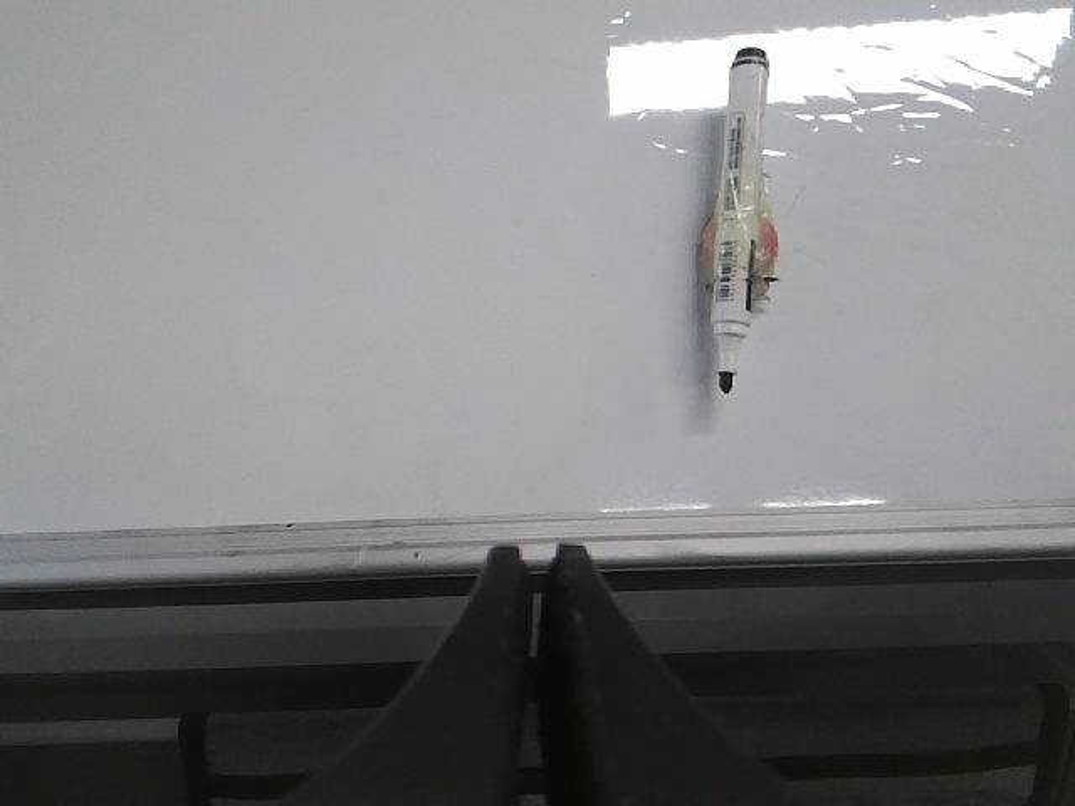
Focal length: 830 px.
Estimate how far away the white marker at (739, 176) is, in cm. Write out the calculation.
Real span ≈ 14.2 cm
Edge pixels: (731, 387), (745, 50)
Apparent span = √((745 - 731)² + (387 - 50)²) = 337 px
Distance = focal length × real span / apparent span = 830 × 14.2 / 337 = 35.0 cm
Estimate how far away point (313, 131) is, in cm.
34.8
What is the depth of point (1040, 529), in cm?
30.9
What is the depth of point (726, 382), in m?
0.309
